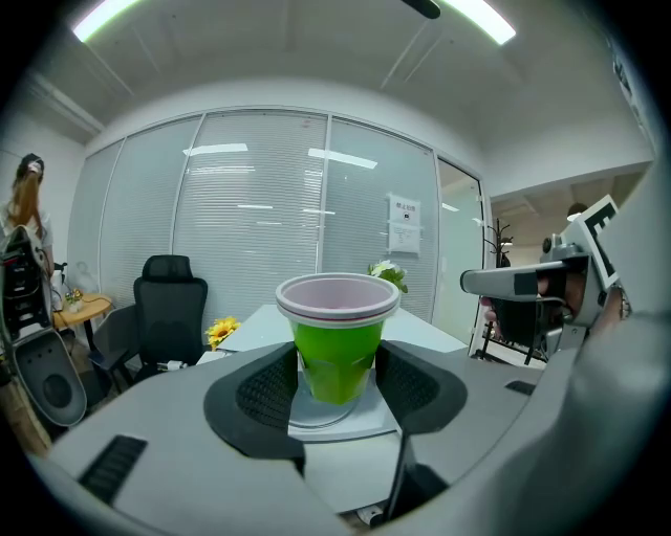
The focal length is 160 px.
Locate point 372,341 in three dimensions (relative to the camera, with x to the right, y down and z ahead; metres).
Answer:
(0.019, 0.040, 0.077)

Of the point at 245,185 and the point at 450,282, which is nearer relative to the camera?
the point at 245,185

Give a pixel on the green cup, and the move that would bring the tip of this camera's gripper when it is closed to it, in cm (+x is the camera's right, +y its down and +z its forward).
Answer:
[337,351], offset (-0.7, -1.2, -4.0)

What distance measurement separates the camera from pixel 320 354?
7.3 cm

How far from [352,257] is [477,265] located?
1.68 meters

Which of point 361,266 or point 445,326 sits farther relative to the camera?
point 445,326

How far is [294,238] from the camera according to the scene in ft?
3.55

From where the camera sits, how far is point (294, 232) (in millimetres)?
1080

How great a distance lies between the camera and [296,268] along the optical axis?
1.09 metres

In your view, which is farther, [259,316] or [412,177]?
[412,177]

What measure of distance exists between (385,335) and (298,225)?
964 millimetres

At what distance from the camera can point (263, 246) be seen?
1039 millimetres

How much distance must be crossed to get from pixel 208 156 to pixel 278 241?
0.93 meters

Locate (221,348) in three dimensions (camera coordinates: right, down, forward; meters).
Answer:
(-0.184, 0.135, 0.206)

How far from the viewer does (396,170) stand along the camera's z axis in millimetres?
1240

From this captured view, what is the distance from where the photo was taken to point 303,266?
1105 millimetres

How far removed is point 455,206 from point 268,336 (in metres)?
2.04

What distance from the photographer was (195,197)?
898 mm
